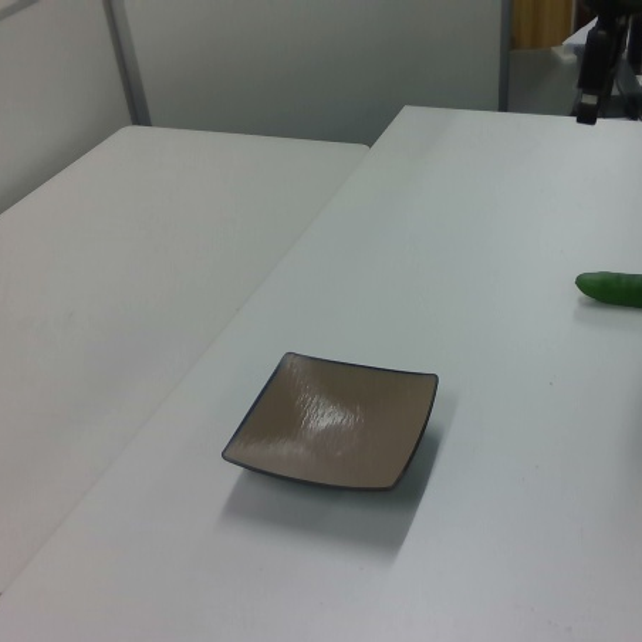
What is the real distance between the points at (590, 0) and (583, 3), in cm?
1.2
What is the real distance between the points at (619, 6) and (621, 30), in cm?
5.8
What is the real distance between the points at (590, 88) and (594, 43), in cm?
4.6
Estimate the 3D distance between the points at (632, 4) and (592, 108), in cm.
11.0
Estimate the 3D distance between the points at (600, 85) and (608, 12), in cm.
7.5
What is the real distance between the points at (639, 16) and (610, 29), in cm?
3.3
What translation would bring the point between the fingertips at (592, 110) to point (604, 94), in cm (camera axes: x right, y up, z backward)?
2.1, 2.6, -2.8
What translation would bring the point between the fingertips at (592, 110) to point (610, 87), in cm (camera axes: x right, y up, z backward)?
2.6, 3.2, -2.1
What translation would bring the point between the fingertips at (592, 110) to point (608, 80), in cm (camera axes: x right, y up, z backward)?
2.3, 4.0, -1.7
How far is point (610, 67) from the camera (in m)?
0.932
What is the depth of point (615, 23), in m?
0.910
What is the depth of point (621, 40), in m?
0.931
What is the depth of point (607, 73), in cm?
93.2
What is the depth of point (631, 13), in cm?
90.3
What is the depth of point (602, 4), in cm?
90.3
